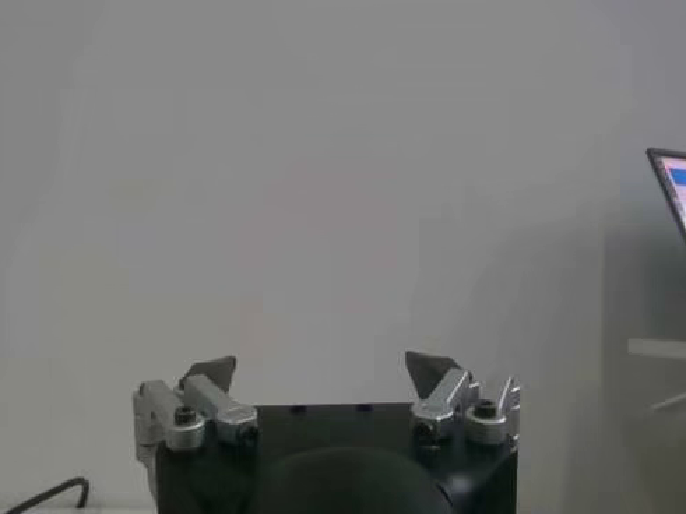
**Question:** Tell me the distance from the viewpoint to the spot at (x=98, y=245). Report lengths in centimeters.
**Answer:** Around 50.1 cm.

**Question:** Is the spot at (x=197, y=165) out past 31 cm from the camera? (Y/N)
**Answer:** Y.

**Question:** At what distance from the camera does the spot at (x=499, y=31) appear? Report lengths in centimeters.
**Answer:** I'd estimate 68.0 cm.

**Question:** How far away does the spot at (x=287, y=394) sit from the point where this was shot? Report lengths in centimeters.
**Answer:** It's roughly 54.0 cm from the lens.

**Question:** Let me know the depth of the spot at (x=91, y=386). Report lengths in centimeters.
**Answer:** Roughly 48.4 cm.

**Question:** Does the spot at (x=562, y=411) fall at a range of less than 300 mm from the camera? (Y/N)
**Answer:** N.

